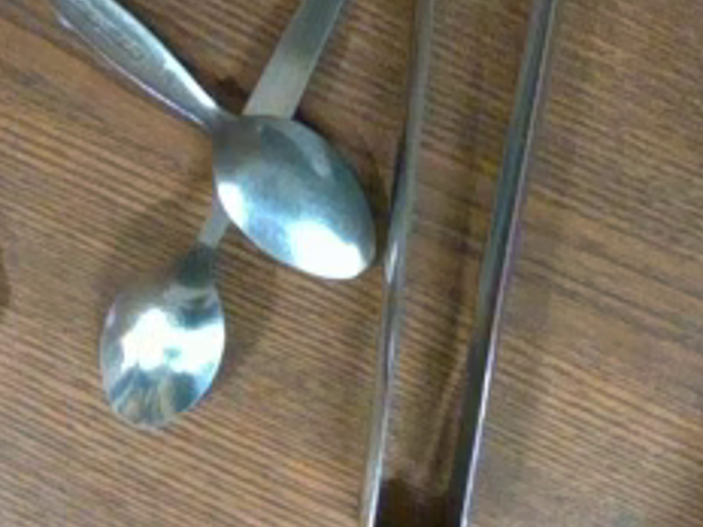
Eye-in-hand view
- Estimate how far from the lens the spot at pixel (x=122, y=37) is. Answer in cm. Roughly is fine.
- around 23cm
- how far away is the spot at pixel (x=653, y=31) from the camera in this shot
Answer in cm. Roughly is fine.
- around 23cm
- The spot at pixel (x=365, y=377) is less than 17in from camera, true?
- yes
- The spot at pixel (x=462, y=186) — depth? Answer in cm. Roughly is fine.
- around 23cm
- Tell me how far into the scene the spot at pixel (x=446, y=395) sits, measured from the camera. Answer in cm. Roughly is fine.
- around 23cm
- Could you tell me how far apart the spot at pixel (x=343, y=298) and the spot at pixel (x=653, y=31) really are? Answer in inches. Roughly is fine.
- around 4in
